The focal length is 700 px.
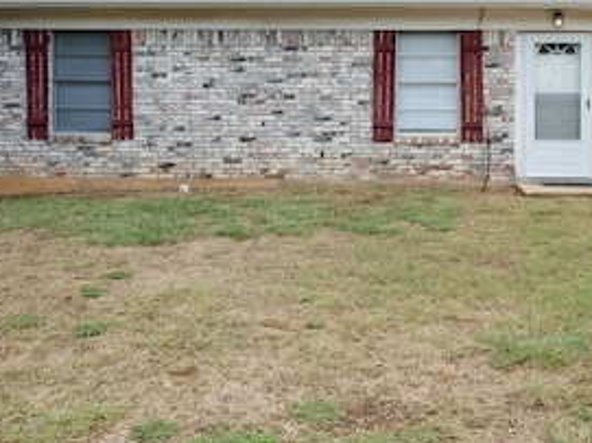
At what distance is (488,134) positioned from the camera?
954 cm

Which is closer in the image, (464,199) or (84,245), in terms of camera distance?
(84,245)

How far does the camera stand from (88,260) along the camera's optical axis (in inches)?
235

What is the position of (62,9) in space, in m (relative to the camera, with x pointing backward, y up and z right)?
(-10.14, 2.97, -3.18)

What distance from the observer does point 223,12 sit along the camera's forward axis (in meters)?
9.90

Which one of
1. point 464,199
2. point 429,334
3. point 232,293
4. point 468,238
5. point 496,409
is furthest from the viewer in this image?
point 464,199

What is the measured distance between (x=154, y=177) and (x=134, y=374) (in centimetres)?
705

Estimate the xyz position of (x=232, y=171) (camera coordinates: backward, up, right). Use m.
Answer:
(-10.16, 0.74, -0.85)

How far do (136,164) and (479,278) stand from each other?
21.7ft

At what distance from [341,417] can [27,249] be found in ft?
14.4

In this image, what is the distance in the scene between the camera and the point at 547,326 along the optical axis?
378cm

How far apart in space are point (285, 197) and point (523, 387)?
6.15 meters

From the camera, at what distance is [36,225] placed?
7626mm

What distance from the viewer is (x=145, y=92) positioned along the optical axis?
1025cm

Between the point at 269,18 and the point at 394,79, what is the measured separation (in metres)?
1.95

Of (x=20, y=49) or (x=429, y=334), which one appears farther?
(x=20, y=49)

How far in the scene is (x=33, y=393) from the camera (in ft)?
11.0

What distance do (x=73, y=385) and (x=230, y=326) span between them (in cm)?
95

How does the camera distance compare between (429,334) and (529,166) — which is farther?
(529,166)

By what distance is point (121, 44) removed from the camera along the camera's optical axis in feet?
33.5

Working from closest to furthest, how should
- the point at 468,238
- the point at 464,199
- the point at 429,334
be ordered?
the point at 429,334 < the point at 468,238 < the point at 464,199

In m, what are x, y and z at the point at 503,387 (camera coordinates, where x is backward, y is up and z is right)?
(-3.05, -0.73, 0.93)

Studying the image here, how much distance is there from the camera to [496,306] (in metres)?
4.22
